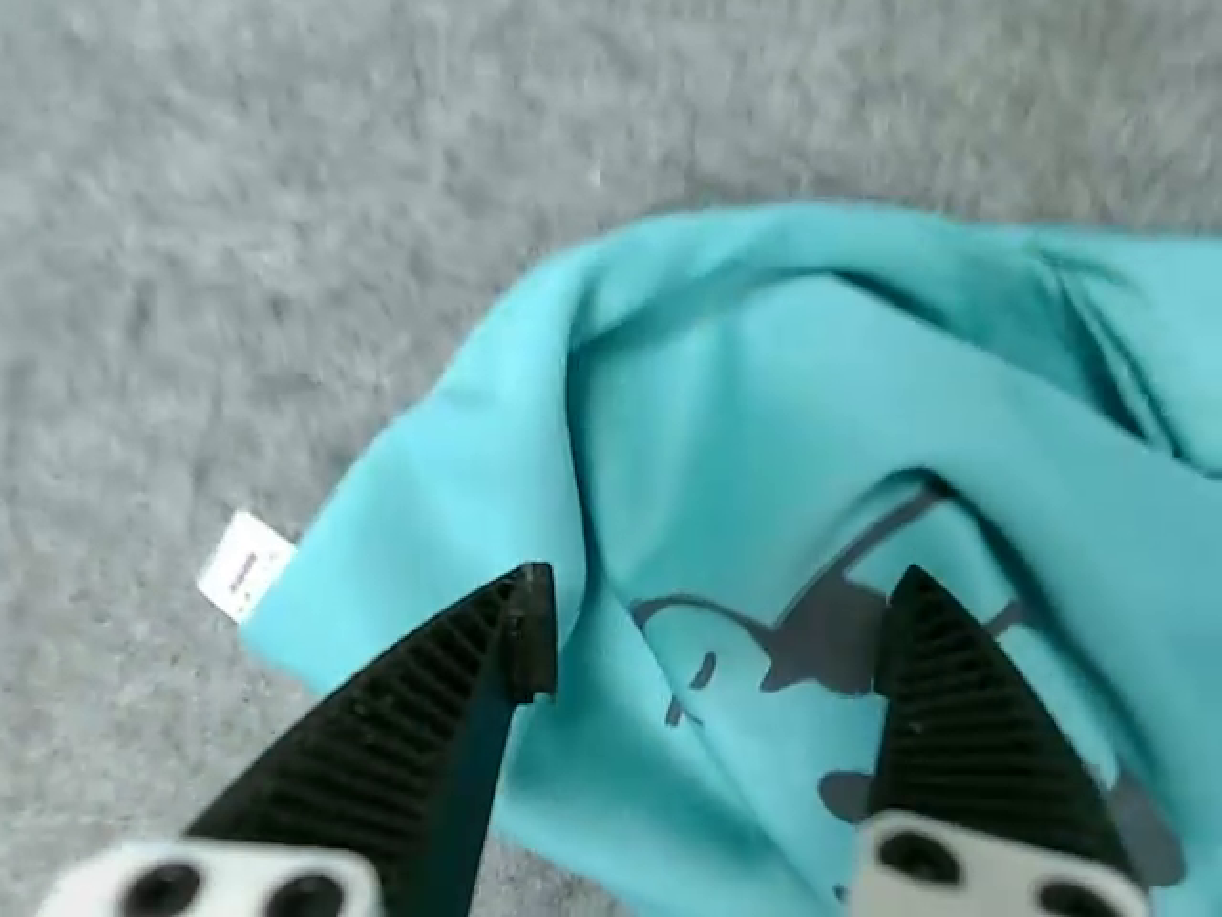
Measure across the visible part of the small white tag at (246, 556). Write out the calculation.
Real size ≈ 1.7 cm
Edge pixels: (212, 602), (268, 527)
Size in pixels = √((268 − 212)² + (602 − 527)²) = 94 px
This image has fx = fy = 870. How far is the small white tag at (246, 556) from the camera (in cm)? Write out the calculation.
Distance from the camera = focal length × real size / size in pixels = 870 × 1.7 / 94 = 15.7 cm
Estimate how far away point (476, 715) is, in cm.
9.8
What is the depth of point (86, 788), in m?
0.163
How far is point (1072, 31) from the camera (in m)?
0.146
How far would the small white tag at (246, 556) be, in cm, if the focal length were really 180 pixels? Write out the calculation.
Distance from the camera = focal length × real size / size in pixels = 180 × 1.7 / 94 = 3.3 cm
